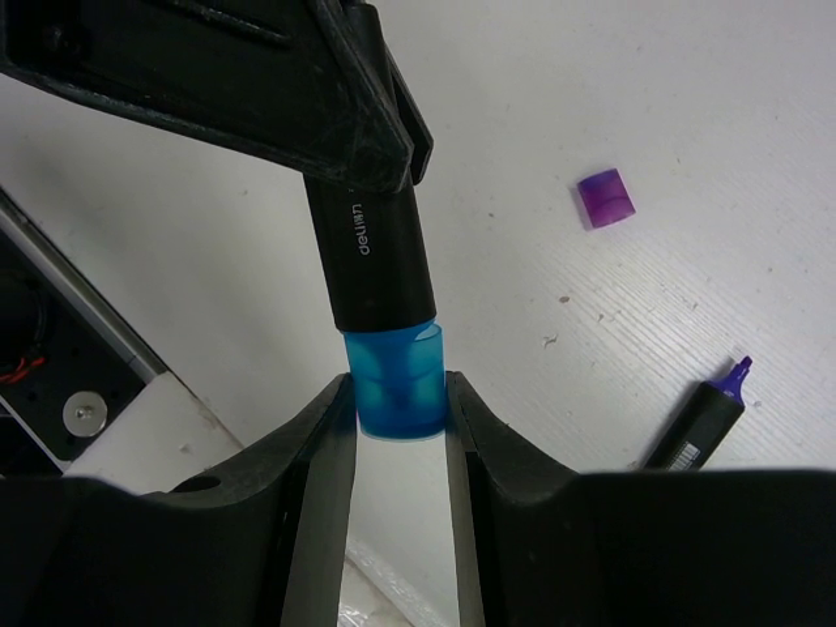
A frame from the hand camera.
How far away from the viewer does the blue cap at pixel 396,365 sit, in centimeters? 12.9
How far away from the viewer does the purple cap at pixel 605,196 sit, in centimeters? 31.1
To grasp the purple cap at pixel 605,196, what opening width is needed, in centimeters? 2.4
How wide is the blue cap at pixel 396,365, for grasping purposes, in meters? 0.024
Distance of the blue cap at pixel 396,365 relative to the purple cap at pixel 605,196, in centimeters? 23.3
